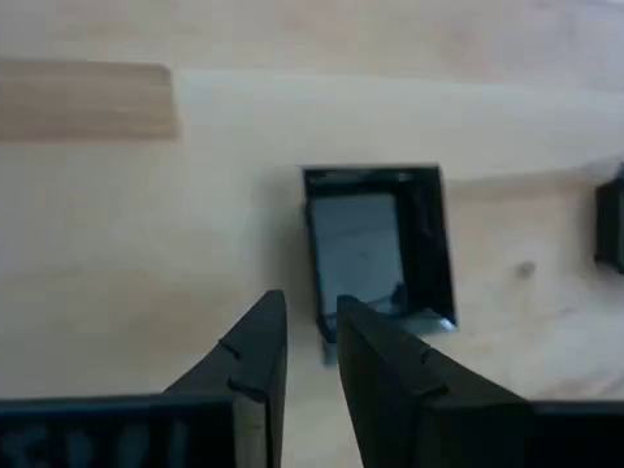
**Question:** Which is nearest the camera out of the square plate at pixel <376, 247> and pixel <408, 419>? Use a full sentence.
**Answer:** Looking at the square plate at pixel <376, 247> and pixel <408, 419>, the camera sits closer to pixel <408, 419>.

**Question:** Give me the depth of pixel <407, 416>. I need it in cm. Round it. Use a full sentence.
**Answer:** The scene depth at pixel <407, 416> is 6 cm.

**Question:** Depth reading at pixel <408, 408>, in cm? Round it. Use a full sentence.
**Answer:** From the viewpoint of this photo, pixel <408, 408> is 6 cm away.

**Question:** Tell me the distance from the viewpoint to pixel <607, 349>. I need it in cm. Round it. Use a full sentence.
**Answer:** In camera coordinates, pixel <607, 349> has a depth of 27 cm.

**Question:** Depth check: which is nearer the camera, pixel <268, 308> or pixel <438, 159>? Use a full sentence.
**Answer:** For pixel <268, 308> versus pixel <438, 159>, closer to the camera is pixel <268, 308>.

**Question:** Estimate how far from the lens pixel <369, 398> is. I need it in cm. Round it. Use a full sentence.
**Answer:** Measured from the camera, pixel <369, 398> is 8 cm away.

